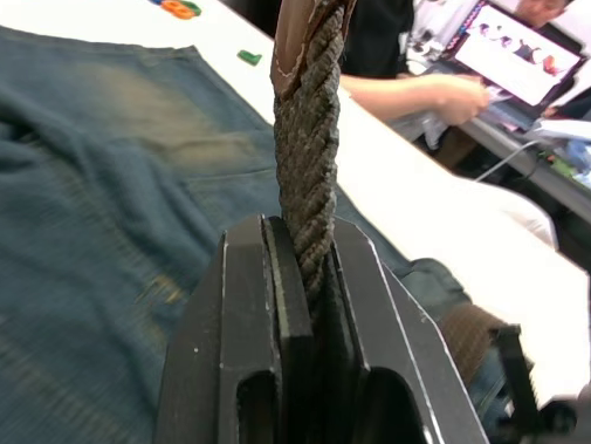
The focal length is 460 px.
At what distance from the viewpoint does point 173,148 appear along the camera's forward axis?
0.38 m

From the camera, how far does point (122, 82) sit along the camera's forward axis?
0.43 meters

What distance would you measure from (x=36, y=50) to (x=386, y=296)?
17.56 inches

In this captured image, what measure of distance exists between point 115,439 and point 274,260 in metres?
0.17

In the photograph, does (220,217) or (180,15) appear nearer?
(220,217)

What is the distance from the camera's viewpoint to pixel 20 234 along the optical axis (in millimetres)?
244

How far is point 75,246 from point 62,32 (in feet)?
1.02

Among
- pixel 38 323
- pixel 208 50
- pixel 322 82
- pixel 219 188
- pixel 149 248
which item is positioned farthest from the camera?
pixel 208 50

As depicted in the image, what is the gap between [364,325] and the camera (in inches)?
2.43

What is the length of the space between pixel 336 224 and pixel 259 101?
1.664 feet

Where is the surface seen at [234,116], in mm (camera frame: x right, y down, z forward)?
(-65, -110, 481)

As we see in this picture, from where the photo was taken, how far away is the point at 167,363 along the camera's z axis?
6.0cm

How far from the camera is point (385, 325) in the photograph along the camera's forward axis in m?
0.06

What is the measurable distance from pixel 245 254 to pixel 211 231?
25.5 cm

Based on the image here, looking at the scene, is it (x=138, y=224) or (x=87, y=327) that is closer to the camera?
(x=87, y=327)

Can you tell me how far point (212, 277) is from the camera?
69 millimetres

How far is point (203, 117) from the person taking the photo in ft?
1.47

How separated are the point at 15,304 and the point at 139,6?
52.7 centimetres

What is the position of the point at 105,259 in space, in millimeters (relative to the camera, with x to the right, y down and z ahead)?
(-110, 22, 261)

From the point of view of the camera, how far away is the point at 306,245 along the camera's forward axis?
7.2cm

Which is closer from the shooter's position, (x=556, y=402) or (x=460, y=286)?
(x=556, y=402)

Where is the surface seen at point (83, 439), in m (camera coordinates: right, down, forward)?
(-0.089, 0.091, 0.187)

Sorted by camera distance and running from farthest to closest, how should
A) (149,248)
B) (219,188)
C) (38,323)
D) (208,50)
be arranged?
(208,50)
(219,188)
(149,248)
(38,323)
